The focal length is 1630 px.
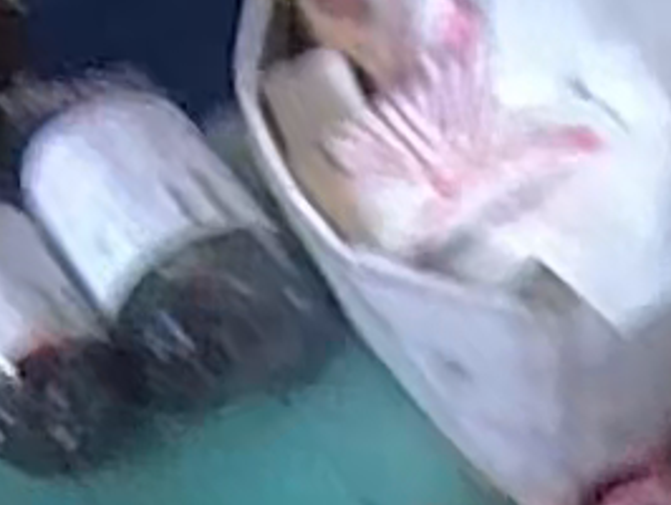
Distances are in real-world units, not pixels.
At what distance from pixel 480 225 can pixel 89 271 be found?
0.208 m

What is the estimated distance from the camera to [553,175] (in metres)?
0.731

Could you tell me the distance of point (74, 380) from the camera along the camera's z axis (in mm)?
776

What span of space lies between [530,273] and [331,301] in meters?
0.143

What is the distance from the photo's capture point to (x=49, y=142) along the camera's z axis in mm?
848

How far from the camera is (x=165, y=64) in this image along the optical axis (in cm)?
123.4

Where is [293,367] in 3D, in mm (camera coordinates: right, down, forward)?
(-20, 57, 811)

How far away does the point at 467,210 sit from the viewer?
28.86 inches

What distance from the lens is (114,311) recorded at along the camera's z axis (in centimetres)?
80.8

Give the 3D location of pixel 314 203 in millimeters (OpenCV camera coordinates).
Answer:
(-9, -22, 753)

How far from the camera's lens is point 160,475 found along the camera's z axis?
2.637 feet

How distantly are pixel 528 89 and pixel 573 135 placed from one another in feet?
0.148

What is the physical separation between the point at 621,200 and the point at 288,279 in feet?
0.613

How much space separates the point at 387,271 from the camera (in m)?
0.713

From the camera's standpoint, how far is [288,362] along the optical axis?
81.1 centimetres

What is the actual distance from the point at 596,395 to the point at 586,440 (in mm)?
33

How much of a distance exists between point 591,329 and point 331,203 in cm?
14.5

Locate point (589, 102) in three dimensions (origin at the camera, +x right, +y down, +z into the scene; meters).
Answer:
(0.118, -0.070, 0.758)
